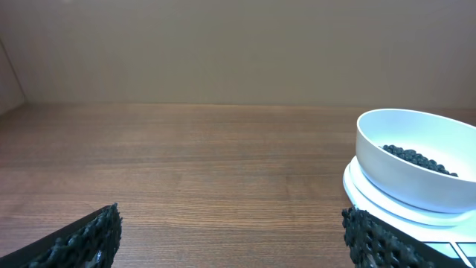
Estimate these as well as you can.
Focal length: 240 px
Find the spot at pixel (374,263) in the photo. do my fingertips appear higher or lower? In the photo, the fingertips appear higher than the spot at pixel (374,263).
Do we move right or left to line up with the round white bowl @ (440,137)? Measured against the claw, the round white bowl @ (440,137) lies right.
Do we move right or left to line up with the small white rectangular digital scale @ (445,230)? Measured against the claw, the small white rectangular digital scale @ (445,230) lies right.
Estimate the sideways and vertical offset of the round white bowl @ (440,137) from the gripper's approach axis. To line the gripper up with the round white bowl @ (440,137) in its own frame, it should move 290 mm to the right and 82 mm down.
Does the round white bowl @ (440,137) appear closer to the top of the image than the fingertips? Yes.
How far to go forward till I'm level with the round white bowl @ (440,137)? In the pointing direction, the distance still to close between the jaws and the round white bowl @ (440,137) is 236 mm.
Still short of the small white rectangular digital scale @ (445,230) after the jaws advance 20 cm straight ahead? No.
